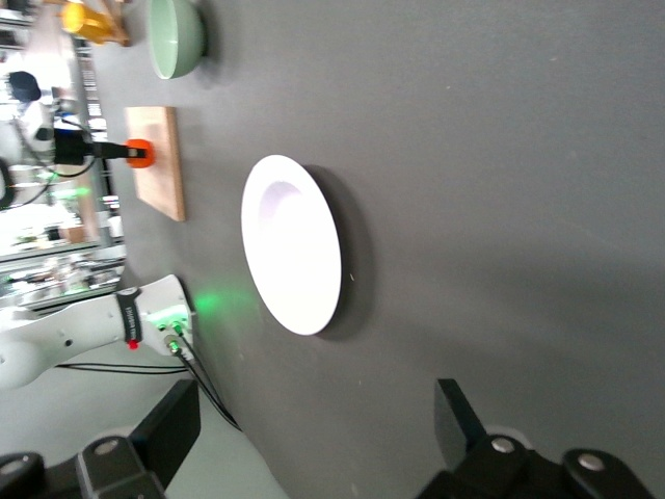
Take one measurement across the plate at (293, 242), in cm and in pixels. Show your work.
Real span ≈ 21.5 cm
Edges: (271, 155), (311, 334)
Span in pixels = √((311 - 271)² + (334 - 155)²) = 183 px
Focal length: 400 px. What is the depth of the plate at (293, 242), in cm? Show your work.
Distance from the camera = focal length × real span / span in pixels = 400 × 21.5 / 183 = 47.0 cm
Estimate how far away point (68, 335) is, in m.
0.823
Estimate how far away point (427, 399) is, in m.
0.392
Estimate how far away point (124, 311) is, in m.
0.909
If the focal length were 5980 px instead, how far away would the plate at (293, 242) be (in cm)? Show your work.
Distance from the camera = focal length × real span / span in pixels = 5980 × 21.5 / 183 = 702.6 cm
